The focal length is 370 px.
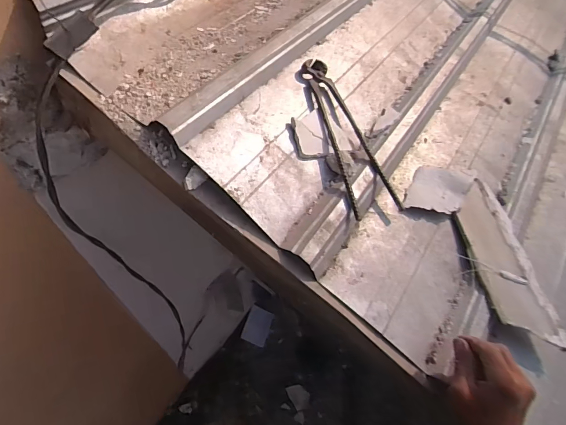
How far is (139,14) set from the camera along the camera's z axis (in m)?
0.60

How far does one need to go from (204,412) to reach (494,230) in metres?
2.34

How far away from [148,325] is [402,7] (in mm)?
1772

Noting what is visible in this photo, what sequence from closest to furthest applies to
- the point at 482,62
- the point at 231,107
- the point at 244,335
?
the point at 231,107
the point at 482,62
the point at 244,335

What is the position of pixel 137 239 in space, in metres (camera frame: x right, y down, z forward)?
(-0.698, 0.128, 1.769)

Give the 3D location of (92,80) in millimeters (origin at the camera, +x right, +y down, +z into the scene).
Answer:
(-279, -192, 534)

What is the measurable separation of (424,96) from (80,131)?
25.28 inches

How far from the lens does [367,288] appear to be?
54.2 centimetres

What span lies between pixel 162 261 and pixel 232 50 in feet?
4.50

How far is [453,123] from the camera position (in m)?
0.76

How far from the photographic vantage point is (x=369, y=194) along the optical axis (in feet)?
1.98

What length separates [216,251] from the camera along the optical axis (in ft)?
5.84

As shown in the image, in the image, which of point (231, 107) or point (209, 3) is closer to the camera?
point (231, 107)

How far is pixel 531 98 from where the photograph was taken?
0.85m

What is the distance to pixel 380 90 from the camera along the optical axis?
2.363 ft

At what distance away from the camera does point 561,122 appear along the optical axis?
2.613ft

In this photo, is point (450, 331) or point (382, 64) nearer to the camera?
point (450, 331)

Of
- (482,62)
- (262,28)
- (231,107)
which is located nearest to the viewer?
(231,107)

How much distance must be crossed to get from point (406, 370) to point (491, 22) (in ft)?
2.82

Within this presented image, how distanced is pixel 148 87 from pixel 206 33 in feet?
0.55

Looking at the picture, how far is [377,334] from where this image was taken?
524 mm

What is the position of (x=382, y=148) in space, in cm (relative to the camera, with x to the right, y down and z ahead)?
(17.0, -10.9, 64.1)
